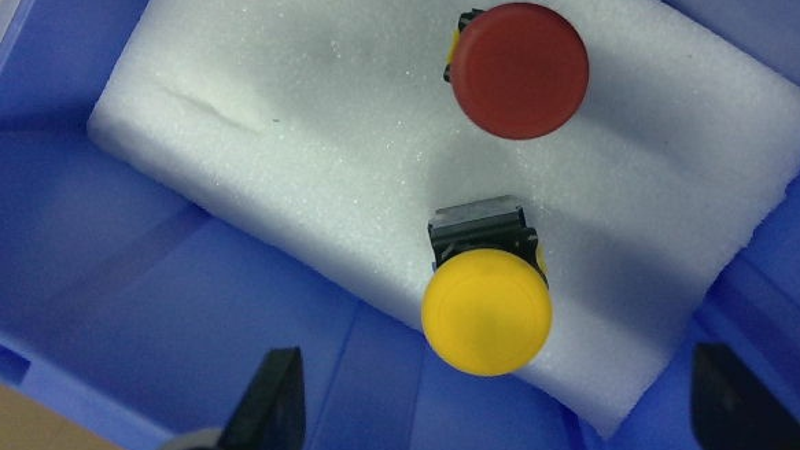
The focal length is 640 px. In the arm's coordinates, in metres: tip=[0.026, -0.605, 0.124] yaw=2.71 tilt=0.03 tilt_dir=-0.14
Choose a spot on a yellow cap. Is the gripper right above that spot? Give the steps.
Yellow cap: at (486, 309)
Spot straight below the gripper: (488, 318)
Error right in the picture ≈ -0.001 m
Error up in the picture ≈ 0.003 m
Picture right, in the arm's axes = (cos(yaw), sin(yaw)) = (cos(2.71), sin(2.71)) = (-0.908, 0.418)
Picture up, in the arm's axes = (-sin(yaw), cos(yaw)) = (-0.418, -0.908)
Move = error right × picture right + error up × picture up = -0.001 × (-0.908, 0.418) + 0.003 × (-0.418, -0.908) = (0.000, -0.003) m
Target = tip + move = (0.026, -0.605) + (0.000, -0.003) = (0.026, -0.608) m
Distance to move = √(0.000² + (-0.003)²) = 0.003 m
Lined up (within 0.02 m)? 0.003 < 0.02, so yes
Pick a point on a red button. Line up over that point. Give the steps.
Red button: at (519, 62)
Spot straight below the gripper: (488, 318)
Error right in the picture ≈ 0.009 m
Error up in the picture ≈ 0.074 m
Picture right, in the arm's axes = (cos(yaw), sin(yaw)) = (cos(2.71), sin(2.71)) = (-0.908, 0.418)
Picture up, in the arm's axes = (-sin(yaw), cos(yaw)) = (-0.418, -0.908)
Move = error right × picture right + error up × picture up = 0.009 × (-0.908, 0.418) + 0.074 × (-0.418, -0.908) = (-0.039, -0.063) m
Target = tip + move = (0.026, -0.605) + (-0.039, -0.063) = (-0.013, -0.668) m
Distance to move = √((-0.039)² + (-0.063)²) = 0.074 m
Already lined up (within 0.02 m)? 0.074 ≥ 0.02, so no
